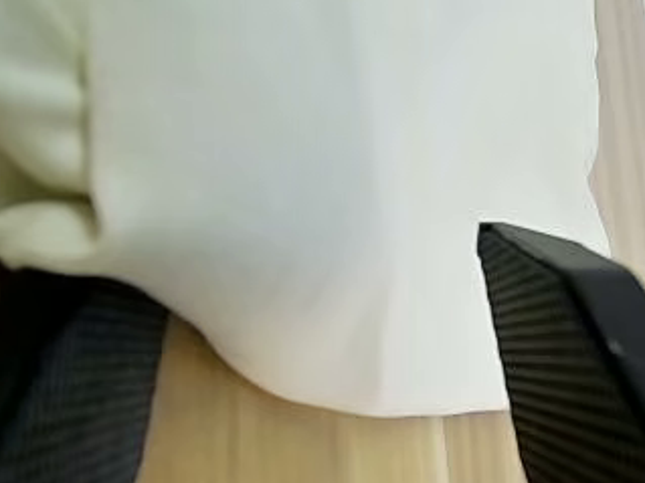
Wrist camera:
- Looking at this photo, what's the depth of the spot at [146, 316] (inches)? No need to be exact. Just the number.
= 3
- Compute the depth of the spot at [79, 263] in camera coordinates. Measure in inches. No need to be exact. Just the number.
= 3
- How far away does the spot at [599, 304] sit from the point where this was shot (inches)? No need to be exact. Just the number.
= 3
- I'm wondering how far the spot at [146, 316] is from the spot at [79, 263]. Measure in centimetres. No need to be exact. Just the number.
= 1
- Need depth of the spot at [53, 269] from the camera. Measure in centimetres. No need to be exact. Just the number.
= 7
